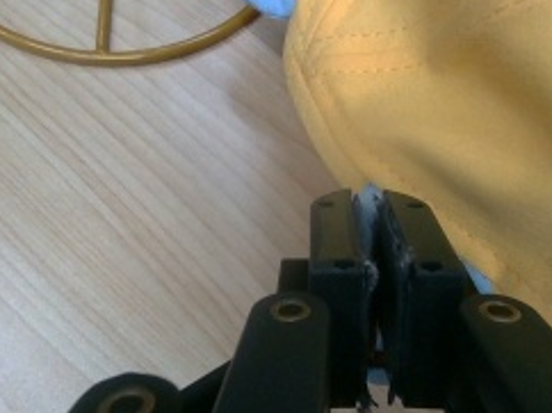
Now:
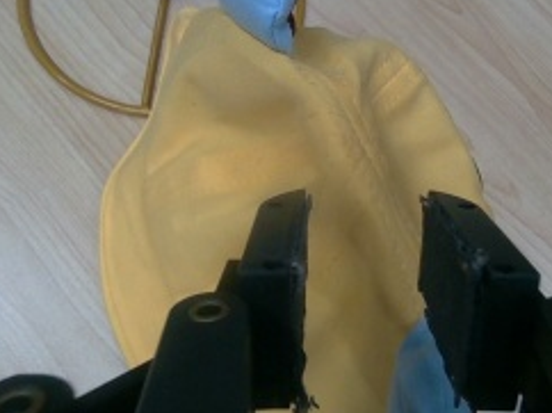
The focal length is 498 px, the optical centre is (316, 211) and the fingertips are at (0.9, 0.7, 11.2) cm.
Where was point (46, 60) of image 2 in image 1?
out of view
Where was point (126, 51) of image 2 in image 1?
out of view
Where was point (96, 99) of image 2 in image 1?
[33, 44]
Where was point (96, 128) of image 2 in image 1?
[36, 83]
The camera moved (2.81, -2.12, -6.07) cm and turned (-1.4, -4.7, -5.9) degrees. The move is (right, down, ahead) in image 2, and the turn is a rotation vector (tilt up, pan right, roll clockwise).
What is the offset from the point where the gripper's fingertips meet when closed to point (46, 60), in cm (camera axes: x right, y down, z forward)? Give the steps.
In image 1: out of view, so can't triangulate
Estimated depth ≈ 26.4 cm
Right of the camera = (x - centre x) · depth / focal length = (46 - 316) · 26.4 / 498 = -14.3 cm
Down from the camera = (y - centre y) · depth / focal length = (60 - 211) · 26.4 / 498 = -8.0 cm
Offset = (right, down, depth) - fingertips = (-14.3, -8.0, 26.4) - (0.9, 0.7, 11.2) = (-15.2, -8.7, 15.2) cm
If I closed now, would that point be between the fingertips? no
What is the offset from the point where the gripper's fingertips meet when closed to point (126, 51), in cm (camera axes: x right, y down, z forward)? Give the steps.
In image 1: out of view, so can't triangulate
Estimated depth ≈ 27.4 cm
Right of the camera = (x - centre x) · depth / focal length = (126 - 316) · 27.4 / 498 = -10.5 cm
Down from the camera = (y - centre y) · depth / focal length = (51 - 211) · 27.4 / 498 = -8.8 cm
Offset = (right, down, depth) - fingertips = (-10.5, -8.8, 27.4) - (0.9, 0.7, 11.2) = (-11.4, -9.5, 16.2) cm
If I closed now, would that point be between the fingertips? no
